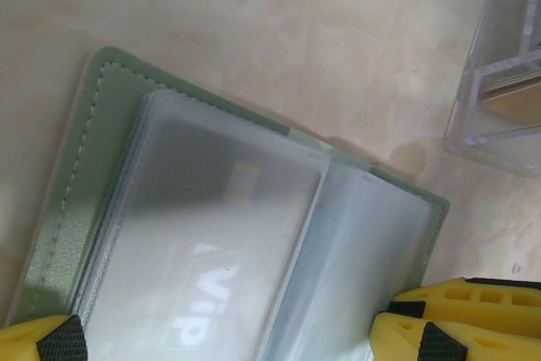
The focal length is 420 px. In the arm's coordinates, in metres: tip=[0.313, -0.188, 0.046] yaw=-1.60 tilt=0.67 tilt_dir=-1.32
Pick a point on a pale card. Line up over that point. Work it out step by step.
Pale card: at (197, 300)
Spot straight below the gripper: (197, 293)
Offset right in the image ≈ 0.000 m
Offset up in the image ≈ -0.003 m
Image right, in the arm's axes = (cos(yaw), sin(yaw)) = (cos(-1.60), sin(-1.60)) = (-0.029, -1.000)
Image up, in the arm's axes = (-sin(yaw), cos(yaw)) = (1.000, -0.029)
Move = offset right * image right + offset up * image up = 0.000 * (-0.029, -1.000) + (-0.003) * (1.000, -0.029) = (-0.003, 0.000) m
Target = tip + move = (0.313, -0.188) + (-0.003, 0.000) = (0.310, -0.188) m
Distance to move = sqrt((-0.003)^2 + 0.000^2) = 0.003 m
Already lined up (within 0.02 m)? 0.003 < 0.02, so yes
